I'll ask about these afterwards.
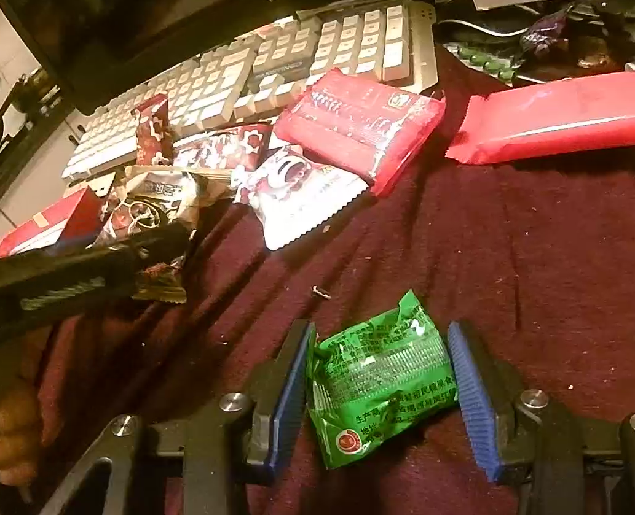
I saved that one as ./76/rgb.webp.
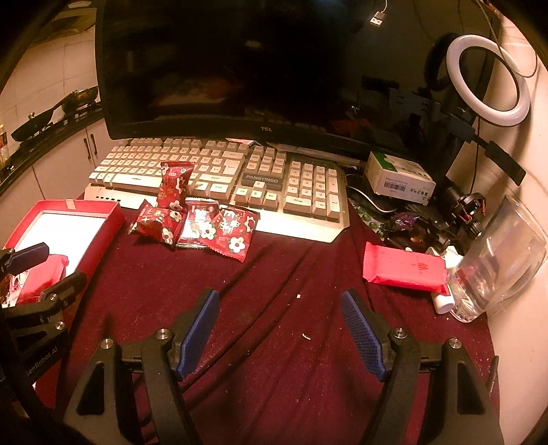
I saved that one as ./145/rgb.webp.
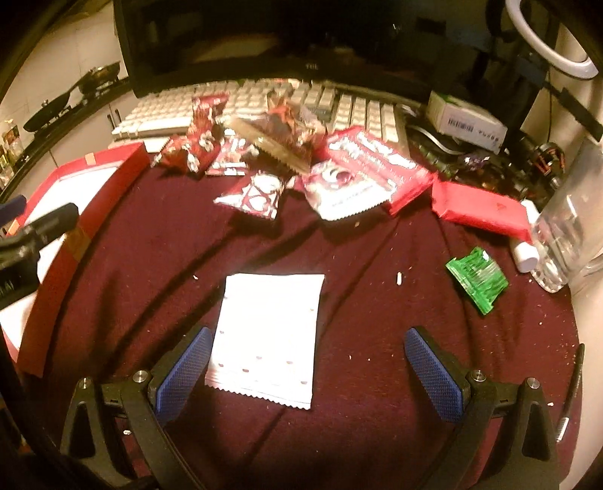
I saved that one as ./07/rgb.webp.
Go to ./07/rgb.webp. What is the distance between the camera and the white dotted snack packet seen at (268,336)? 4.4 inches
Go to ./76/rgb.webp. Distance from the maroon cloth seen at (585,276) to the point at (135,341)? 8.6 inches
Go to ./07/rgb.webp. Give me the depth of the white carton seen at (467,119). 7.6 inches
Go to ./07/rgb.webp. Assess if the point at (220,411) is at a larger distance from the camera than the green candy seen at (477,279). no
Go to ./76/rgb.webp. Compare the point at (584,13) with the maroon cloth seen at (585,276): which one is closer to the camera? the maroon cloth seen at (585,276)
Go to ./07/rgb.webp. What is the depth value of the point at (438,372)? 2.9 inches
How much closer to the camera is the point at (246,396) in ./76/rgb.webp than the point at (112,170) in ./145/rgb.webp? 7.0 inches
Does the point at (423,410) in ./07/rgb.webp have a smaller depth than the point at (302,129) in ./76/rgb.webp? yes
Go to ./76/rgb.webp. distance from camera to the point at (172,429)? 3.1 inches
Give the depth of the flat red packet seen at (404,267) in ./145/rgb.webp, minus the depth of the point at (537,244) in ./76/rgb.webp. 3.0 inches
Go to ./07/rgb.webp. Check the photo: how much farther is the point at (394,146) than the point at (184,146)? 1.2 inches
